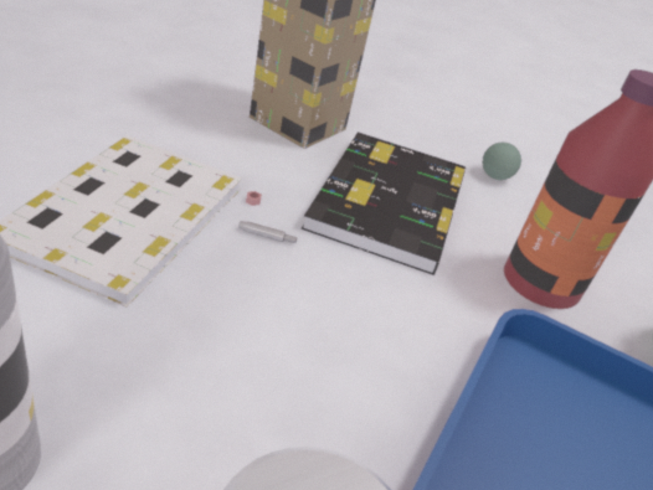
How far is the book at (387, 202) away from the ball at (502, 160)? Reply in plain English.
Measured point to point, the book at (387, 202) and the ball at (502, 160) are 151 millimeters apart.
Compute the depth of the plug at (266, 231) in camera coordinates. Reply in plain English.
In camera coordinates, the plug at (266, 231) has a depth of 509 millimeters.
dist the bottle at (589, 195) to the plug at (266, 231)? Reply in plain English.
The actual distance between the bottle at (589, 195) and the plug at (266, 231) is close to 245 millimeters.
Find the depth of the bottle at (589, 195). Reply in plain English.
From where the picture was taken, the bottle at (589, 195) is about 450 millimeters away.
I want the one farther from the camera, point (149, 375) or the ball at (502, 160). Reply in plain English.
Of point (149, 375) and the ball at (502, 160), the camera is farther from the ball at (502, 160).
